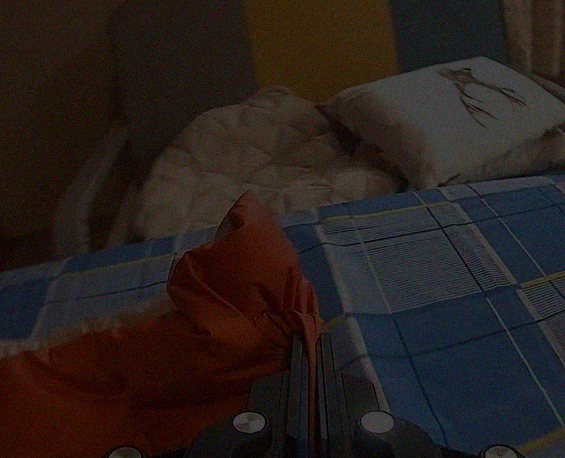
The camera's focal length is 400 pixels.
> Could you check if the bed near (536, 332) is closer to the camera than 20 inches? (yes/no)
yes
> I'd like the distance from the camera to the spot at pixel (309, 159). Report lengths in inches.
34.0 inches
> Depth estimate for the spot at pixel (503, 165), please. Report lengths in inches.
28.0 inches
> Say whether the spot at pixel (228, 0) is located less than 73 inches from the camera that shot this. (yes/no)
yes
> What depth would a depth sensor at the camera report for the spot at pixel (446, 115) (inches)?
27.0 inches
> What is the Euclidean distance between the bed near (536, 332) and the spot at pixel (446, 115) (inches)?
20.0 inches
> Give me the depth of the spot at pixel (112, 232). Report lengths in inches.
36.7 inches
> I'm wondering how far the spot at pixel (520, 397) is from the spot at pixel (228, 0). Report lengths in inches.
40.4 inches
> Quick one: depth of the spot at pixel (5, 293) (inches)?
17.8 inches
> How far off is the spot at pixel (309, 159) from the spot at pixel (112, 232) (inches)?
20.1 inches
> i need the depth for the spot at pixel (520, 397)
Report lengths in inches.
9.6 inches
